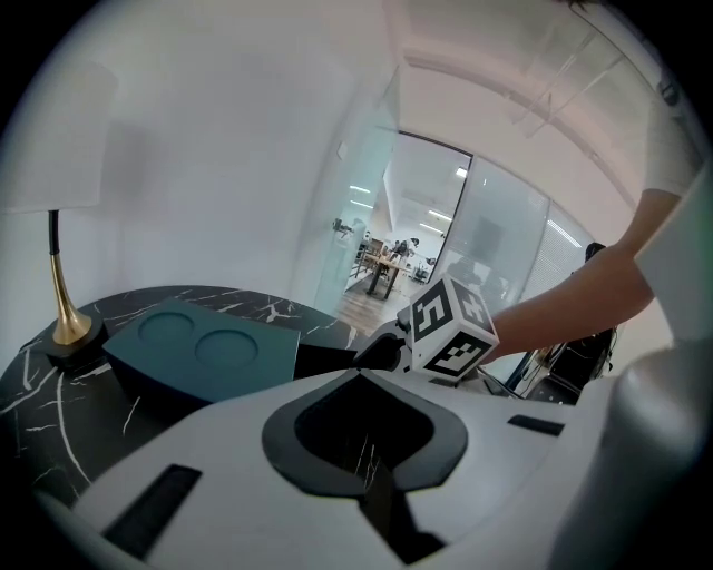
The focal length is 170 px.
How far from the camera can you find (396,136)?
1.52m

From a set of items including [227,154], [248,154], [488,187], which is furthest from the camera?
[488,187]

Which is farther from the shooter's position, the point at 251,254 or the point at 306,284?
the point at 306,284

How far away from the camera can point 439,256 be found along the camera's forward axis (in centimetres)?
169.9

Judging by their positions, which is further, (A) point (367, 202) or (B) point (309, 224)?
(A) point (367, 202)

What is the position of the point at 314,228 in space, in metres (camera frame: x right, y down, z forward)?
(-0.257, -0.346, 0.975)

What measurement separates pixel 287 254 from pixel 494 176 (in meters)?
2.23

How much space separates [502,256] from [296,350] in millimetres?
2198

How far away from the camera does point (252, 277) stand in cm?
65.3

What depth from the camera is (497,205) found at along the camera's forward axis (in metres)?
1.42

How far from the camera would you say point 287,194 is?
0.65 meters

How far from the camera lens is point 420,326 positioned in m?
0.16

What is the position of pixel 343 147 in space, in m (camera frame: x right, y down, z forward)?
(-0.081, -0.845, 0.853)

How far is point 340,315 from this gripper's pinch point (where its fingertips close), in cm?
225.1

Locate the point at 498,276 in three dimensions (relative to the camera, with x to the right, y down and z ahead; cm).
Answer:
(161.0, -10.0, 157.3)

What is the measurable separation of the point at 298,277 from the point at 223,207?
2.075 feet

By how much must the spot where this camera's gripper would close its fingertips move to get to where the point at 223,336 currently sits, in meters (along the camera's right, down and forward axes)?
(-0.191, 0.017, 0.079)

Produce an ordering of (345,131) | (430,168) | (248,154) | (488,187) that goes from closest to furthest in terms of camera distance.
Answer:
(248,154)
(345,131)
(488,187)
(430,168)

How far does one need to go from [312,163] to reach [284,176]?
196 mm

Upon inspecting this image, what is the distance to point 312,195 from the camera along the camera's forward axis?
812mm

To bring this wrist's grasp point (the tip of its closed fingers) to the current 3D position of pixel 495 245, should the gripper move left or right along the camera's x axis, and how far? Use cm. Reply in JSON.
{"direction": "right", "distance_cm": 152.1}

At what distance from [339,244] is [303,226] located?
557mm

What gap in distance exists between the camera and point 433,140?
144.9 centimetres

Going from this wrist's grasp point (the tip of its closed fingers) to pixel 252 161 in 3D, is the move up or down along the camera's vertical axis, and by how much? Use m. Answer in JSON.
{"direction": "up", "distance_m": 0.461}

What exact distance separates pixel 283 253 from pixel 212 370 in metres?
0.73

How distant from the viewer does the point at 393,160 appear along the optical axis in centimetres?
181.0

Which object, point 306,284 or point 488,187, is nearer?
point 306,284
